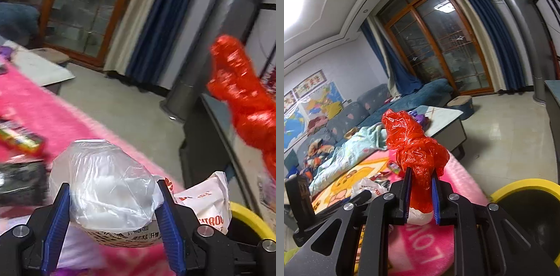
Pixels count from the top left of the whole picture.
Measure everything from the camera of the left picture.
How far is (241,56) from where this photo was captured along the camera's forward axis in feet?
0.54

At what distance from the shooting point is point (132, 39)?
1878 millimetres

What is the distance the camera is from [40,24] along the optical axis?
2029 millimetres

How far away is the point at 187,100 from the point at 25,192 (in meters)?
1.81

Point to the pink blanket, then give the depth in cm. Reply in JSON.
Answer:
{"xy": [38, 109], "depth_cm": 33.8}

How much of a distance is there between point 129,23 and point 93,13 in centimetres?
55.1

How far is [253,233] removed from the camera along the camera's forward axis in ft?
1.33

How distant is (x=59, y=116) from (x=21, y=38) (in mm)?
1891

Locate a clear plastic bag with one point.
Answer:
[107, 184]

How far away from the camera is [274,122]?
154mm

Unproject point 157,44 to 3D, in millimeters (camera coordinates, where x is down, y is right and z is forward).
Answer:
(-833, 184, 1875)

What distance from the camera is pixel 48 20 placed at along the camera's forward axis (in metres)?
2.10

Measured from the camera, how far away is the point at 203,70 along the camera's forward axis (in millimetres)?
1727

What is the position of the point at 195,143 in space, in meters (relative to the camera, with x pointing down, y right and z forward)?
(0.032, 0.322, 1.234)

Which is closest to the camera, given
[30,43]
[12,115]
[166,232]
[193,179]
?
[166,232]

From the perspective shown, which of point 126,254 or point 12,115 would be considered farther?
point 12,115

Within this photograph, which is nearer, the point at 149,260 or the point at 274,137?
the point at 274,137

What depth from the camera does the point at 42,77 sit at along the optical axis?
753mm

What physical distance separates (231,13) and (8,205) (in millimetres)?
1878
